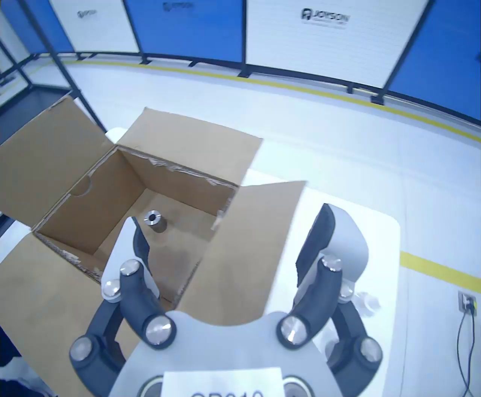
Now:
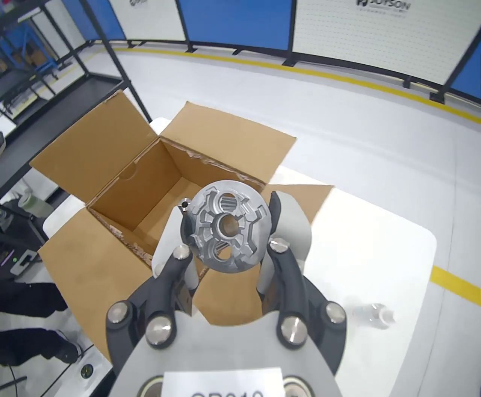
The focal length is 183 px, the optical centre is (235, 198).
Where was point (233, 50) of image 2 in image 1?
[189, 62]
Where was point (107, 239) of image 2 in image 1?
[60, 267]
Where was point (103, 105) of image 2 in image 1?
[47, 113]
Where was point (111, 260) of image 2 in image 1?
[68, 291]
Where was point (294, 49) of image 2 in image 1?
[247, 61]
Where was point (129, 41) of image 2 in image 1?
[78, 53]
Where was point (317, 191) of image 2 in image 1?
[292, 185]
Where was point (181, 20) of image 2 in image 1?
[133, 31]
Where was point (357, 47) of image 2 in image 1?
[305, 59]
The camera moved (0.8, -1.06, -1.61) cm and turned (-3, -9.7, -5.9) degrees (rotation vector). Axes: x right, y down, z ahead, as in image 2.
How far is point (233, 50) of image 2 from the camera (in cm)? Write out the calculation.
Same point in image 1: (189, 62)
Lens distortion: too large to triangulate
Depth ≈ 238.3 cm
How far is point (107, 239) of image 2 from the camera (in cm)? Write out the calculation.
Same point in image 1: (60, 267)
Lens distortion: too large to triangulate
Depth ≈ 31.7 cm
